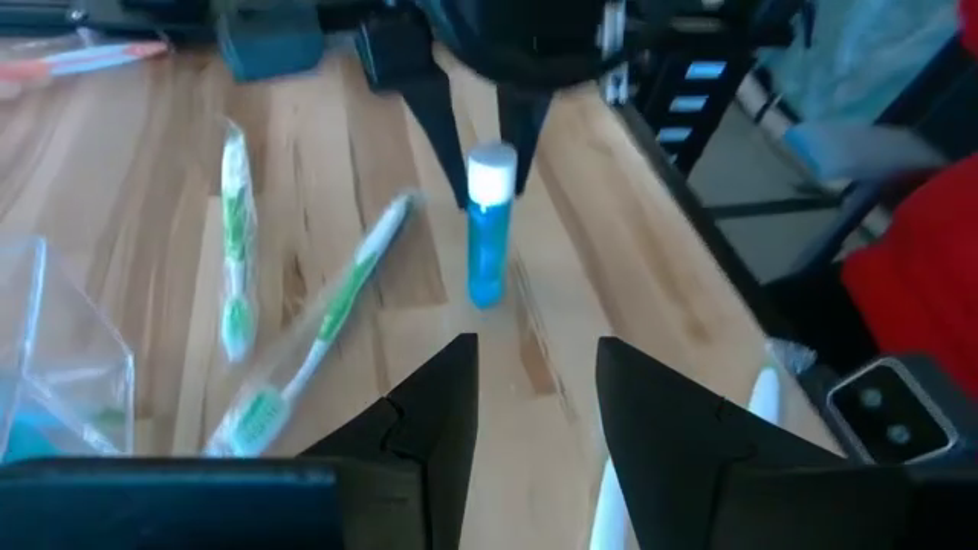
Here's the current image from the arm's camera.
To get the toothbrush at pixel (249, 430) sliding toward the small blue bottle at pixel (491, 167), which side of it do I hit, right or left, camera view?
left
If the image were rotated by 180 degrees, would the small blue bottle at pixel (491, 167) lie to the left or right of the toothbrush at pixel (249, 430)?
left
